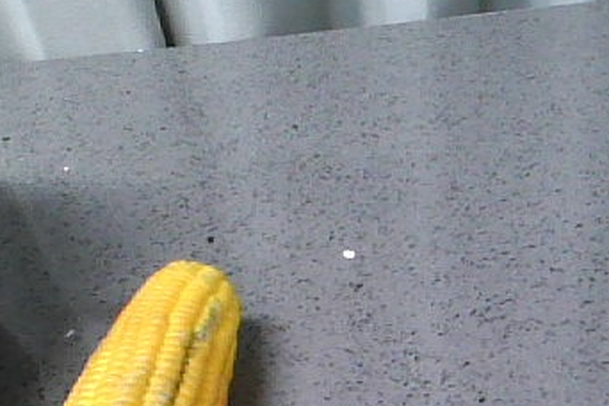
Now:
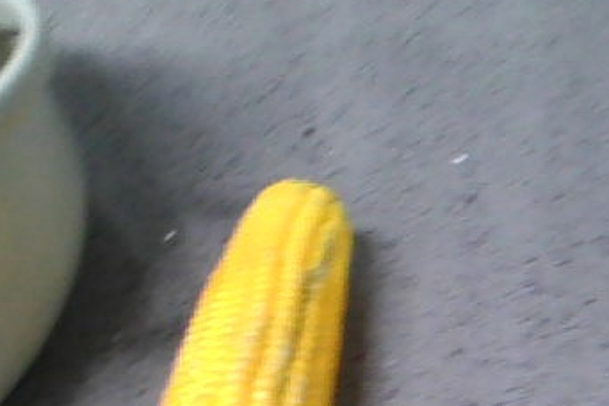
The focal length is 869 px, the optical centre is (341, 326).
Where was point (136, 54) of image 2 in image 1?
[52, 185]
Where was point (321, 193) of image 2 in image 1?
[212, 271]
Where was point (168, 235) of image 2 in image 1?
[67, 334]
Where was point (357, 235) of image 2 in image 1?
[250, 318]
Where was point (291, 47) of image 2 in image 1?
[197, 173]
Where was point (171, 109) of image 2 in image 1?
[82, 227]
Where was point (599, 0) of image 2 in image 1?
[473, 126]
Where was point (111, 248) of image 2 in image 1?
[12, 346]
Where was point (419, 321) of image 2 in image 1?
[307, 390]
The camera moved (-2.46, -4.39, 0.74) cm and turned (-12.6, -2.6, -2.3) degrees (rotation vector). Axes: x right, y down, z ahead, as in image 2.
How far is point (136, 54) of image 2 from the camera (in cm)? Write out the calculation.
Match in image 1: (52, 185)
Lens distortion: small
With the camera's turn undone = (52, 185) rotated by (12.6, 2.6, 2.3) degrees = (88, -30)
Parallax in y = -30 - 54 = -84 px
Pixels from centre = -30 - 326 = -356 px
Depth = (focal length * move down - pixels from centre * move ahead) / parallax = (869 * (-4.39) - (-356) * 0.74) / (-84) = (-3814.91 - (-263.44)) / (-84) = -3551.47 / (-84) = 42.3 cm
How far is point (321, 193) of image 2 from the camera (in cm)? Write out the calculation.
Match in image 1: (212, 271)
Lens distortion: small
With the camera's turn undone = (212, 271) rotated by (12.6, 2.6, 2.3) degrees = (254, 69)
Parallax in y = 69 - 193 = -124 px
Pixels from centre = 69 - 326 = -257 px
Depth = (focal length * move down - pixels from centre * move ahead) / parallax = (869 * (-4.39) - (-257) * 0.74) / (-124) = (-3814.91 - (-190.18)) / (-124) = -3624.73 / (-124) = 29.2 cm
